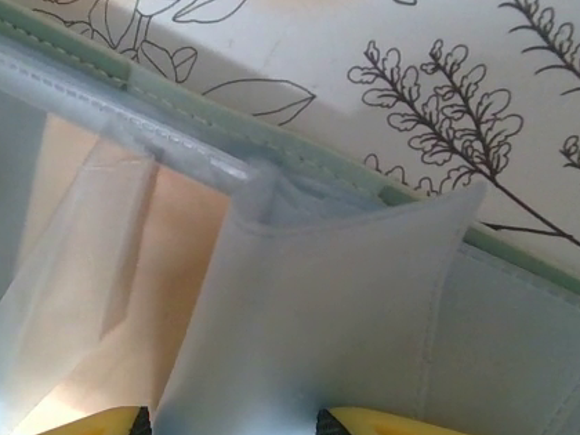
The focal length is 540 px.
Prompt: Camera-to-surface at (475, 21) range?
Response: Looks like 7.4 centimetres.

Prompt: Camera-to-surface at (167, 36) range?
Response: Looks like 8.6 centimetres.

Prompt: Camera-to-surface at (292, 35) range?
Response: Looks like 8.1 centimetres.

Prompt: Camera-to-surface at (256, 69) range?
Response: Looks like 8.3 centimetres.

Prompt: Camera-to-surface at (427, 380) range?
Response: Looks like 8.6 centimetres.

